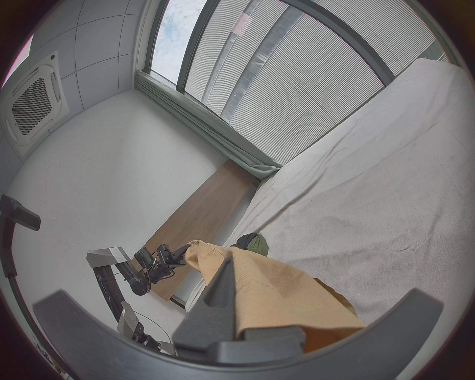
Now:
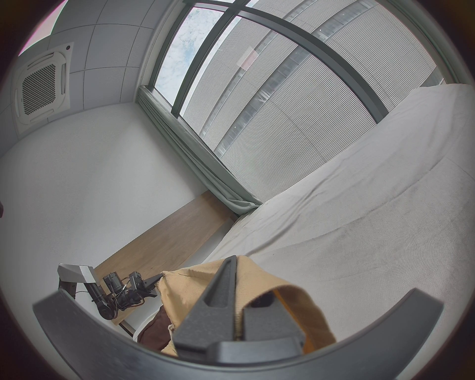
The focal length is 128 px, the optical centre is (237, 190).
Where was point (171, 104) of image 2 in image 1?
[173, 82]
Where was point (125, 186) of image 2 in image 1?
[149, 170]
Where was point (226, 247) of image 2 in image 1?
[258, 207]
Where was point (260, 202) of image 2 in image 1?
[281, 165]
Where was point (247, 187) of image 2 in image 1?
[266, 151]
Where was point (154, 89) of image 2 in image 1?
[152, 71]
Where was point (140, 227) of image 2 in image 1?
[173, 204]
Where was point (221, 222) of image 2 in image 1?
[245, 188]
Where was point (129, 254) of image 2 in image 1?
[168, 231]
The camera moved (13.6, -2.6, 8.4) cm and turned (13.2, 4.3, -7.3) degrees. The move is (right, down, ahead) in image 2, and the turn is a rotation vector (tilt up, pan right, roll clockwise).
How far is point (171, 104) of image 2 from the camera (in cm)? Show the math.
Match in image 1: (173, 82)
Lens distortion: too large to triangulate
Estimated depth ≈ 151.9 cm
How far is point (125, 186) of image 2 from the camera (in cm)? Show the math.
Match in image 1: (149, 170)
Lens distortion: too large to triangulate
Estimated depth ≈ 96.4 cm
